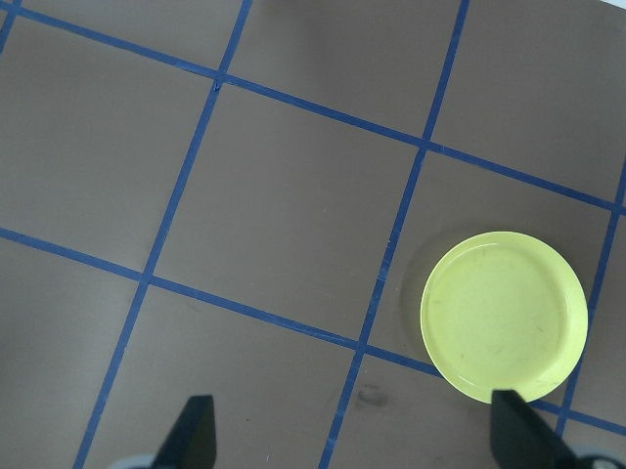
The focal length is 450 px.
distance camera to the yellow plate at (505,315): 49.7 cm
distance camera to point (303,440): 48.1 cm
distance camera to point (113,138): 49.4 cm
distance camera to point (261,348): 48.6 cm
distance camera to point (178,265): 48.8 cm
distance camera to point (454,91): 51.7 cm
camera depth of point (306,328): 49.0 cm
